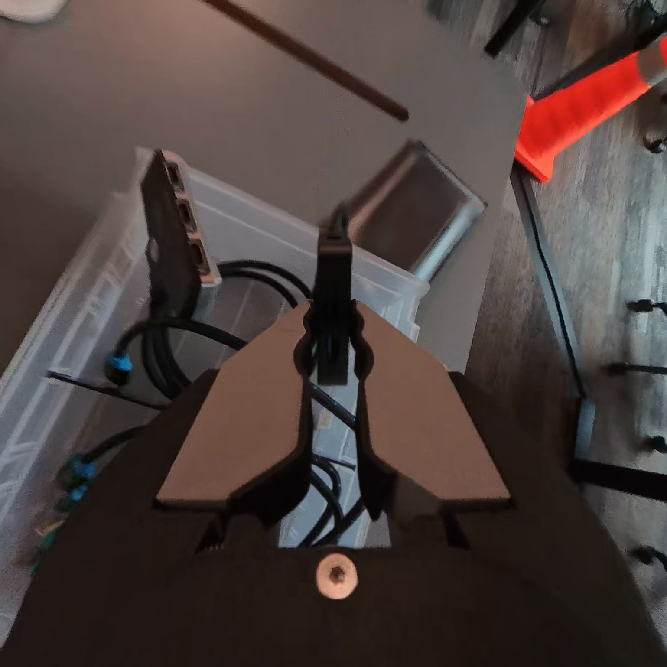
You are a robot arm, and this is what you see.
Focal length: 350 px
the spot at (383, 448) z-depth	7.3cm.
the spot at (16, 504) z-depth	21.7cm.
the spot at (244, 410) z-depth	8.2cm.
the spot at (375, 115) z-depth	40.1cm.
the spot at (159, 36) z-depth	33.9cm.
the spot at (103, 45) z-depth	32.1cm.
